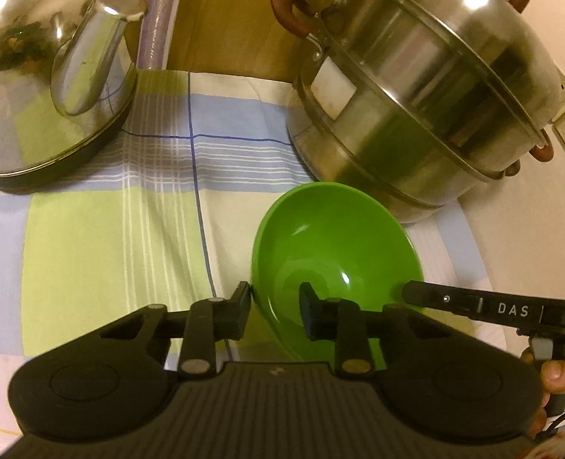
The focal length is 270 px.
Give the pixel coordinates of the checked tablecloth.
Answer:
(99,245)

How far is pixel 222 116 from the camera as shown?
1.028 feet

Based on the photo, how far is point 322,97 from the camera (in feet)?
0.78

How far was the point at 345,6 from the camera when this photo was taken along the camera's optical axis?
175mm

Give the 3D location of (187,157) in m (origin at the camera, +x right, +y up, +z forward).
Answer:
(-0.100, 0.075, 0.269)

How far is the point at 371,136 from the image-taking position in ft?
0.71

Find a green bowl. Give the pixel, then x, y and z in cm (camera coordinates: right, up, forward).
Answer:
(335,253), at (4.5, -2.1, 23.4)

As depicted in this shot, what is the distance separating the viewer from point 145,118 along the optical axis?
26.9cm

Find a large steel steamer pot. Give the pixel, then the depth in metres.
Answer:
(423, 98), 0.168 metres

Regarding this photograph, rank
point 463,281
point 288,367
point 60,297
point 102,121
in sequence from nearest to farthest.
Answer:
point 288,367 → point 60,297 → point 102,121 → point 463,281

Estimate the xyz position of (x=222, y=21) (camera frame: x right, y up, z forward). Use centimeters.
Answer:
(-7.7, 26.9, 27.5)

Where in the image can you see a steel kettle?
(55, 80)

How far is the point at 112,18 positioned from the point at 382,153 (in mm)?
221

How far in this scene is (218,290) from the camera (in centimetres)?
22.3

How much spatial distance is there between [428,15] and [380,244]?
18.7 centimetres

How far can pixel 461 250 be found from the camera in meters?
0.39

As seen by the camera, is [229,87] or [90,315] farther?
[229,87]

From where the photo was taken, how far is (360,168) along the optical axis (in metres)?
0.25

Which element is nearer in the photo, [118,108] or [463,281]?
[118,108]

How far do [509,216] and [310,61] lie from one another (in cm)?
42.8

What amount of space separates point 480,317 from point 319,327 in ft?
0.40
